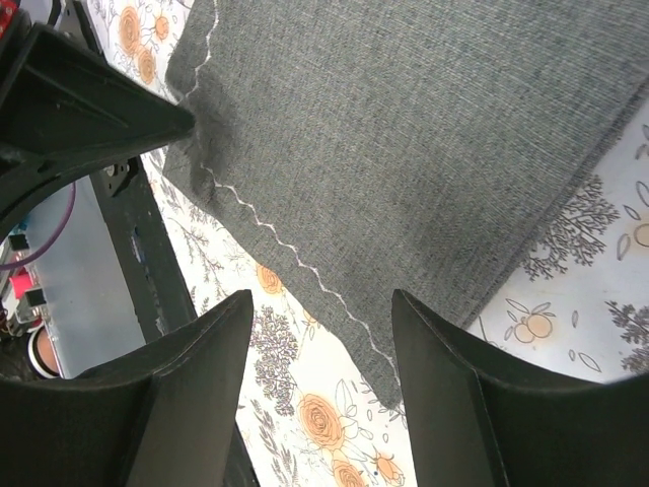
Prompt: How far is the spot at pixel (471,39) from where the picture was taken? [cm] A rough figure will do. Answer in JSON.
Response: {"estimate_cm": 16}

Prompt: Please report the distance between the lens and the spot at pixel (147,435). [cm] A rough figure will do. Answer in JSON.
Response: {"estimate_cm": 6}

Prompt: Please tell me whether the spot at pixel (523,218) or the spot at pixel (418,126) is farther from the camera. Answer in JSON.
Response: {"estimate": "spot at pixel (418,126)"}

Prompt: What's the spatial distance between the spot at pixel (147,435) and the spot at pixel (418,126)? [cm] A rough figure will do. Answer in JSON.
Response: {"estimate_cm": 16}

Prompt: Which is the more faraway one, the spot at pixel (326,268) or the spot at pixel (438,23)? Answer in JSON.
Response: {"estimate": "spot at pixel (326,268)"}

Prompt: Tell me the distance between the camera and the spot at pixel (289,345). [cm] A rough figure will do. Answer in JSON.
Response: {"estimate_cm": 28}

